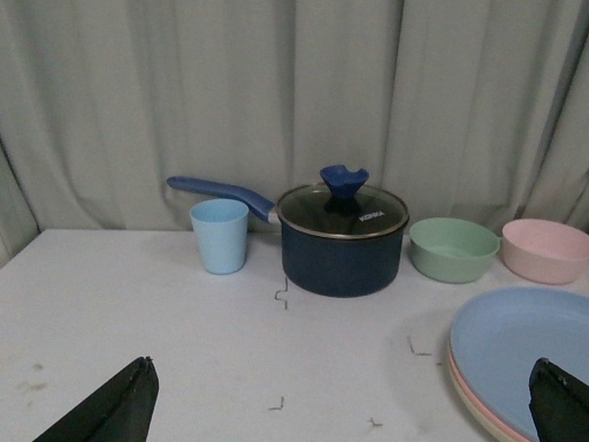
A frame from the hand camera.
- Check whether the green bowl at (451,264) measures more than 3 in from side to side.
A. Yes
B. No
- A. Yes
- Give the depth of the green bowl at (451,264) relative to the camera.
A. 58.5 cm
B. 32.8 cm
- A. 58.5 cm
